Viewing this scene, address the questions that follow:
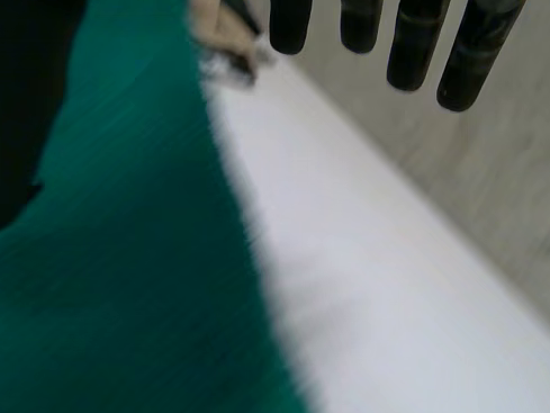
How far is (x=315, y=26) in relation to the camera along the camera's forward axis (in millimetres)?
766

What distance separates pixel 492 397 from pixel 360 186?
271 millimetres

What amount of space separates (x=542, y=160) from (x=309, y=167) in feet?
1.003

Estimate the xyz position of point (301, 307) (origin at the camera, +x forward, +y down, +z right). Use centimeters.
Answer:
(32.1, 7.3, 1.9)

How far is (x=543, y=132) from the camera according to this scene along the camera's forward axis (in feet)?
1.827

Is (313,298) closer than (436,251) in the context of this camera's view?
Yes

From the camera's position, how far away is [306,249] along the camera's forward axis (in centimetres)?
37.9

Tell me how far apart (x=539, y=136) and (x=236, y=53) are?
0.398 m

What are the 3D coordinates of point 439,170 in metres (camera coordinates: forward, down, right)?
(0.646, -0.053, 0.240)

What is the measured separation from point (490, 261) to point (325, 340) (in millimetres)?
397

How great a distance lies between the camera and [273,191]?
0.421 metres

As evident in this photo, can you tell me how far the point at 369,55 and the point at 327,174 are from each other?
286 mm

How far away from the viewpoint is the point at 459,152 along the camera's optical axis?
2.054ft

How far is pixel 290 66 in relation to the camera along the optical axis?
2.590ft

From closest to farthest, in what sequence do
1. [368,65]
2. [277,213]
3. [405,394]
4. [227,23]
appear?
[405,394]
[277,213]
[227,23]
[368,65]

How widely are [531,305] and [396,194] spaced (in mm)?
226

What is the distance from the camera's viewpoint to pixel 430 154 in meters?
0.653

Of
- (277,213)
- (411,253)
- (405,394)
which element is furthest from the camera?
(411,253)

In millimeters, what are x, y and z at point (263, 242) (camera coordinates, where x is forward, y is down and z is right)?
(352, 28, -9)

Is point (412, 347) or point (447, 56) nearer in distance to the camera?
point (412, 347)

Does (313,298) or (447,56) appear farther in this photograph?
(447,56)

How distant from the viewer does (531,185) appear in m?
0.570

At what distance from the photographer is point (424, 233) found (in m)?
0.569
